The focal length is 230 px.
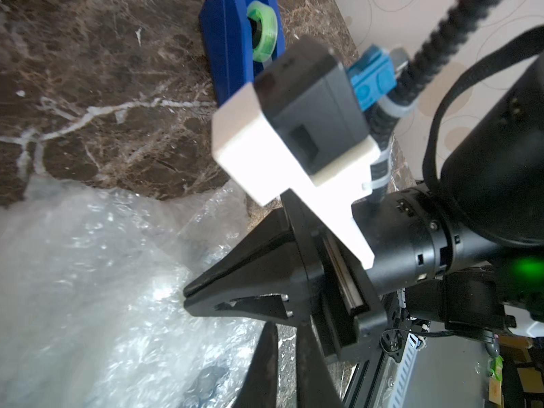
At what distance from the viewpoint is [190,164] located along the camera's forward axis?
0.740 ft

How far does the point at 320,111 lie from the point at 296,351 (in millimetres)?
71

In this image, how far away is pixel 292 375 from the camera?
250 millimetres

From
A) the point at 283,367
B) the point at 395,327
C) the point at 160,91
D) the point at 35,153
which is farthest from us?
the point at 395,327

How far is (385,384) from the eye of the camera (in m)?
0.335

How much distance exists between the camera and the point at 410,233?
123mm

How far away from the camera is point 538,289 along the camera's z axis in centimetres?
12.0

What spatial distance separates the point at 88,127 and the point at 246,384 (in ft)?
0.678

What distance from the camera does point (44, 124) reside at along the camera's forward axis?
17.2 cm

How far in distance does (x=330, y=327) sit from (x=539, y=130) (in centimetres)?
11.5

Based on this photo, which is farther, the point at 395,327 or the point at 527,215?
the point at 395,327

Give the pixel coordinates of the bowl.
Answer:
[210, 382]

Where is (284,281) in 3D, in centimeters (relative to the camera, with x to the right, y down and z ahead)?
(0.6, 3.6, 11.4)

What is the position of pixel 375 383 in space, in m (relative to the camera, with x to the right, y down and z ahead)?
(0.153, 0.246, 0.325)

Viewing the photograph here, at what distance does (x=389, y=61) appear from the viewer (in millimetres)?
62

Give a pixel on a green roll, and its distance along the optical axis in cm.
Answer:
(262, 32), 21.1 cm

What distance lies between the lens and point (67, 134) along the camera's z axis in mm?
178

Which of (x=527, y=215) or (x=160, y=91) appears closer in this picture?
(x=527, y=215)

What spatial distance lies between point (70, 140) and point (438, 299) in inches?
18.56
